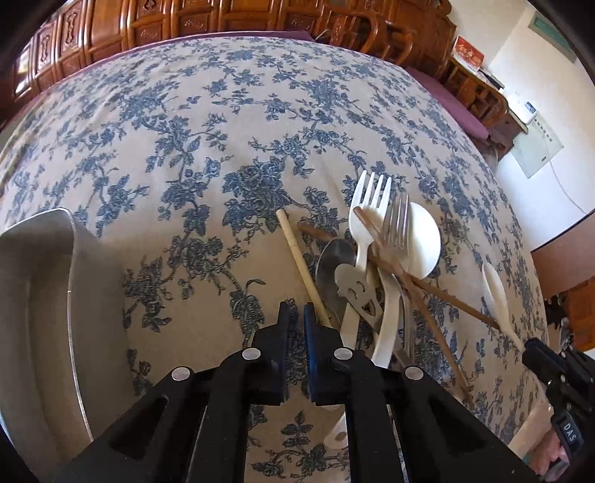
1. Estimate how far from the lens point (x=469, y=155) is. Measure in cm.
Looks like 29 centimetres.
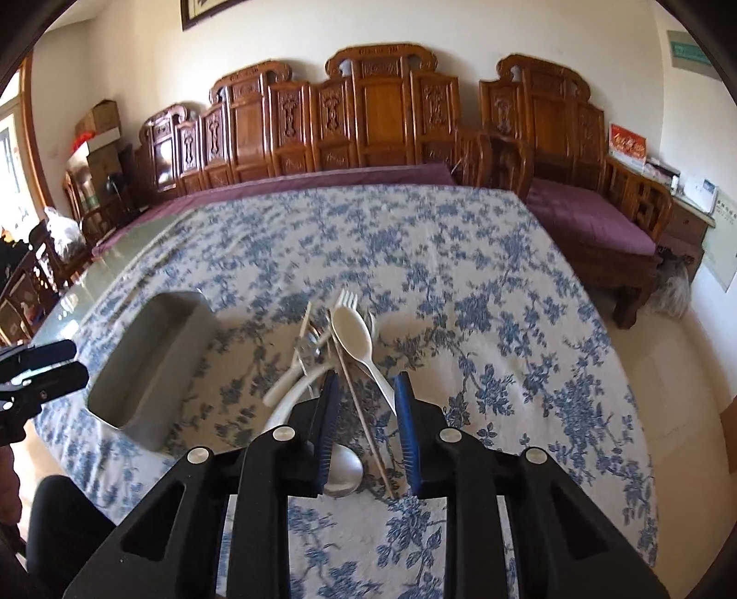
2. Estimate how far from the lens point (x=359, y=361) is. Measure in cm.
Looks like 28 centimetres.
